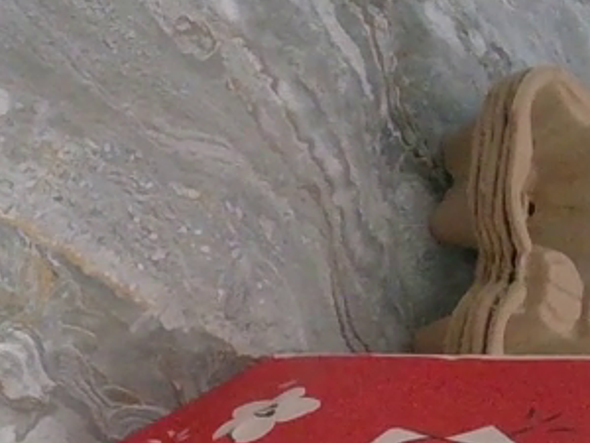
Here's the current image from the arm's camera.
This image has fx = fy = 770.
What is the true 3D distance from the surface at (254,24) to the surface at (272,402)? Around 0.170 m.
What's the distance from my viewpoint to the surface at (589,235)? Around 0.415 m.
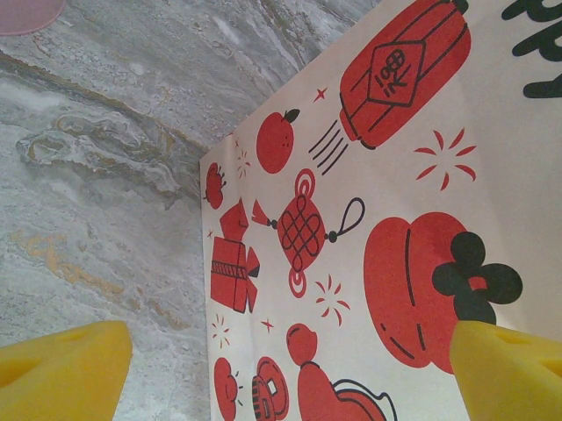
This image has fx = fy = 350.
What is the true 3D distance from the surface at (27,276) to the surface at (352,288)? Around 0.188 m.
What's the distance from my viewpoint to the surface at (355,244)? Around 0.149 m.
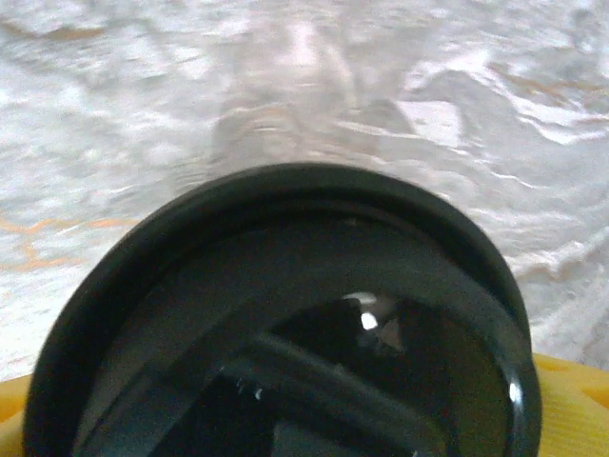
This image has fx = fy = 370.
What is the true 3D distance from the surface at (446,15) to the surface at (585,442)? Around 0.167 m.
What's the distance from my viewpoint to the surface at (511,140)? Around 0.184 m.
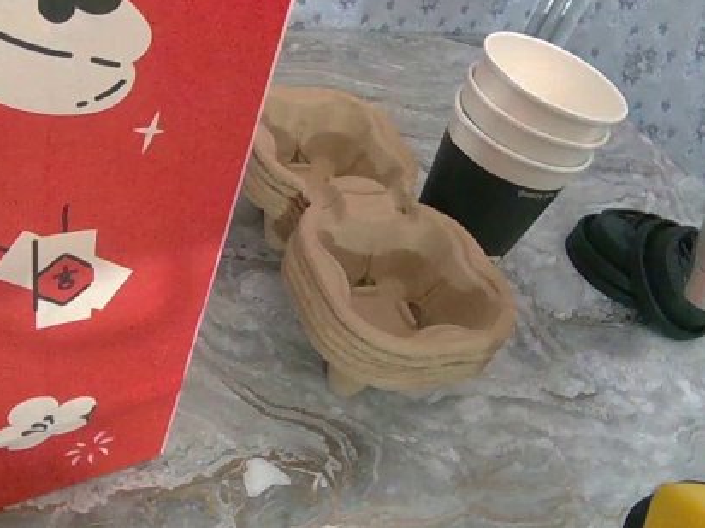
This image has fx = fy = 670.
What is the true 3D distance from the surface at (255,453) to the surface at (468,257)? Around 0.150 m.
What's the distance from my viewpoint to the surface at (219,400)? Around 0.326 m.
